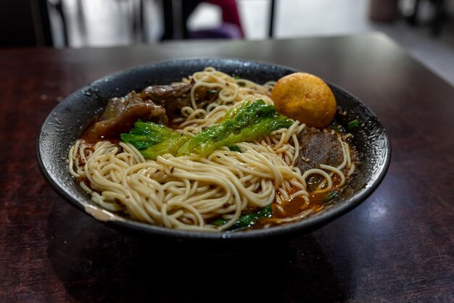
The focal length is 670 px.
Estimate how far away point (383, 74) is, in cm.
61.0
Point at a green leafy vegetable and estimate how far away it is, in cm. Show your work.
Location: (209, 136)
Edges: (122, 140), (289, 119)
Size in pixels = √((289 - 122)² + (140 - 119)²) = 168 px
Actual size ≈ 10.5 cm
Distance = focal length · actual size / size in pixels = 670 · 10.5 / 168 = 41.9 cm
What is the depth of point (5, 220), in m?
0.416
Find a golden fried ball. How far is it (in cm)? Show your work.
Location: (304, 99)
Edges: (275, 84), (333, 114)
Size in pixels = √((333 - 275)² + (114 - 84)²) = 65 px
Actual size ≈ 4.3 cm
Distance = focal length · actual size / size in pixels = 670 · 4.3 / 65 = 44.3 cm
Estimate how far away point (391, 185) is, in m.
0.453
